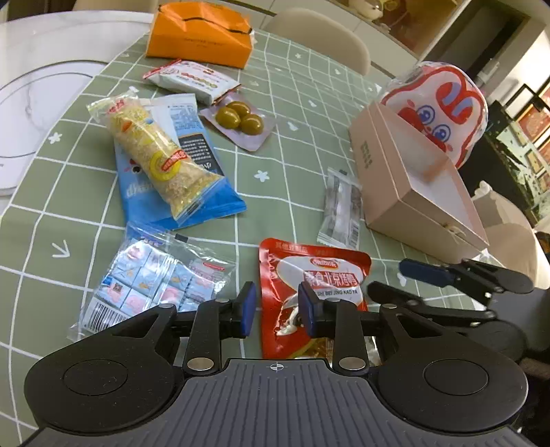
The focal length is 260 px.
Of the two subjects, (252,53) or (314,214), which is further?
(252,53)

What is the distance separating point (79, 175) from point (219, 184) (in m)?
0.112

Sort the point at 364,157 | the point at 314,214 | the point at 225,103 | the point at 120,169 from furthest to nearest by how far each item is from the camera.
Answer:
the point at 364,157, the point at 225,103, the point at 314,214, the point at 120,169

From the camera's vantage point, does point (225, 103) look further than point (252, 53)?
No

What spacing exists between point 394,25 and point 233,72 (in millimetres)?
1391

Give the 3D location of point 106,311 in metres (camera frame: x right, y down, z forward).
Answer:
(-0.087, 0.043, 0.107)

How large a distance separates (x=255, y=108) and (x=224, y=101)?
0.135ft

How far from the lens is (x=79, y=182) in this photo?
14.7 cm

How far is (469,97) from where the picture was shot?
1.048 ft

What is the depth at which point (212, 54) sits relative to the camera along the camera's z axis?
0.967ft

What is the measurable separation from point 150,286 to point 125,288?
0.56 inches

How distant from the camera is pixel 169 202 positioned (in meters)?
0.153

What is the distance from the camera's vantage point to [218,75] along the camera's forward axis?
0.273 m

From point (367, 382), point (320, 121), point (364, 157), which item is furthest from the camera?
point (320, 121)

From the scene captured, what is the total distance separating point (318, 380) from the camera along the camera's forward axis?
2.14 inches

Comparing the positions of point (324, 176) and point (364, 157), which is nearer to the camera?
point (324, 176)

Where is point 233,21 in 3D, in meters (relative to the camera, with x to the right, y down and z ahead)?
(-0.061, -0.299, 0.282)

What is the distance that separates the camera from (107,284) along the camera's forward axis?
0.375 ft

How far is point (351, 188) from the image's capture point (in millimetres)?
269

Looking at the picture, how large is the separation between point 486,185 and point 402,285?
0.725 m

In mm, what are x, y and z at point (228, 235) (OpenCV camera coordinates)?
(-33, 6, 182)

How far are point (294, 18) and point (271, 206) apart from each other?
777 millimetres

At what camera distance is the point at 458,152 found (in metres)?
0.389
